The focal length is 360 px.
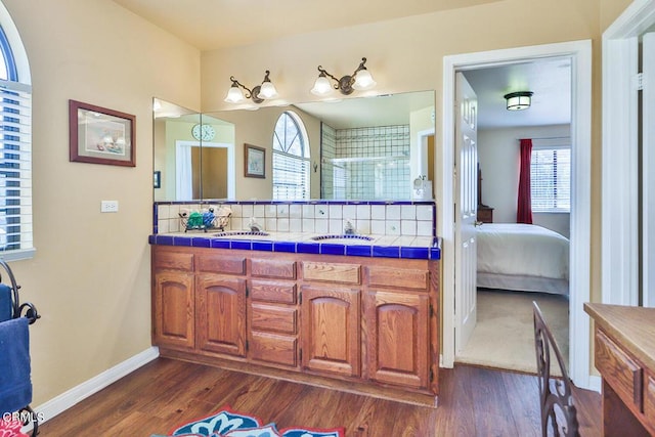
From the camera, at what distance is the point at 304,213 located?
283 cm

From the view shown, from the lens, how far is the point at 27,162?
1814 millimetres

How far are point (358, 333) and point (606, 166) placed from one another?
5.57ft

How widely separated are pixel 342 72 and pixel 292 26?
1.58 ft

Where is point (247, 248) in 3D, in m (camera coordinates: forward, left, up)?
(2.30, 0.51, -0.19)

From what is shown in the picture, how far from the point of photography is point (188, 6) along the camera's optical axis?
7.61 ft

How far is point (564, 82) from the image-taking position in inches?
156

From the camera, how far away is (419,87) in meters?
2.46

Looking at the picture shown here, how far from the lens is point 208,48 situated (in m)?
2.98

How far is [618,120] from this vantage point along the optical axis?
199 cm

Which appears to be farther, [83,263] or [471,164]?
[471,164]

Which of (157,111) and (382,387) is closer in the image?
(382,387)

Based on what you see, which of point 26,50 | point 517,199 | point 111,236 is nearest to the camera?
point 26,50

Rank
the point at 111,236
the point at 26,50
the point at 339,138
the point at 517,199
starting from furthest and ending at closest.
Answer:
the point at 517,199 → the point at 339,138 → the point at 111,236 → the point at 26,50

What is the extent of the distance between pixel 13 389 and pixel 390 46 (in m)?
2.67

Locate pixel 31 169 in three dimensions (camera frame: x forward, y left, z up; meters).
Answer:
(1.83, 1.50, 0.25)

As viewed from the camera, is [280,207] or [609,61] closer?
[609,61]

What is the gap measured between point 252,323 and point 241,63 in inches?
80.4

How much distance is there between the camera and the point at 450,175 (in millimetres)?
2396

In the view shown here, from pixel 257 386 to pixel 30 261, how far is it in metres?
1.42

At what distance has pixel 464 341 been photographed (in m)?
2.70

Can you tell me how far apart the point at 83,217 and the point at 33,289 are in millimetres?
459

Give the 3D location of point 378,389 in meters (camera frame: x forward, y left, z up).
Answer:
(2.10, -0.30, -1.00)
